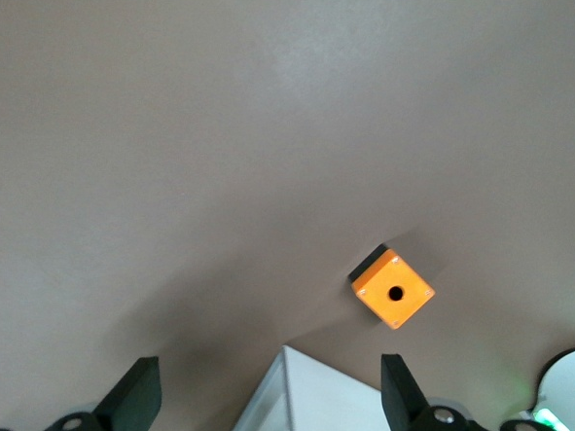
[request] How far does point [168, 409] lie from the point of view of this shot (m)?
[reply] Depth: 0.568 m.
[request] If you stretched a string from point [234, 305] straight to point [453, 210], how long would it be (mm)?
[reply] 339 mm
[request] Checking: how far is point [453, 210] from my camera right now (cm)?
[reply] Roughly 52.3 cm from the viewpoint.
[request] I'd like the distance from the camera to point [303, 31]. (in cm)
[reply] 46.9 cm, roughly.
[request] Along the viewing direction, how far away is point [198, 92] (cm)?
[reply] It's 48.0 cm away.
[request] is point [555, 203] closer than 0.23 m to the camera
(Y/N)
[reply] N
